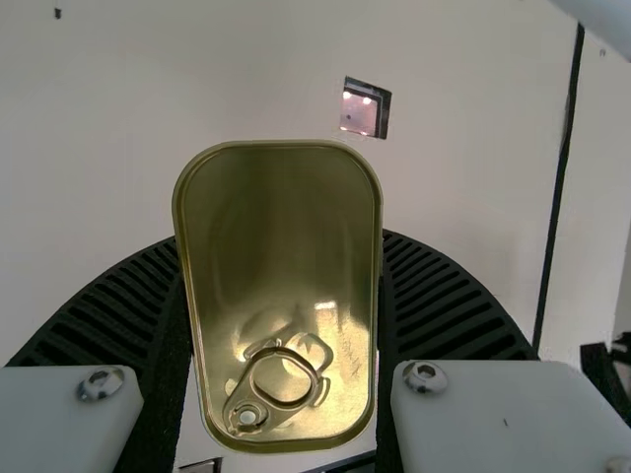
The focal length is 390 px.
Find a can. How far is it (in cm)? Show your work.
Pixel: (277, 219)
Opposite edges: (277, 141), (277, 452)
Span in pixels = 452 - 141 = 311 px
Actual span ≈ 9.1 cm
Distance = focal length × actual span / span in pixels = 390 × 9.1 / 311 = 11.4 cm
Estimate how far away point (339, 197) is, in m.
0.11
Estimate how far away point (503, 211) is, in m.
0.52
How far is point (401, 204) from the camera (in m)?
0.42
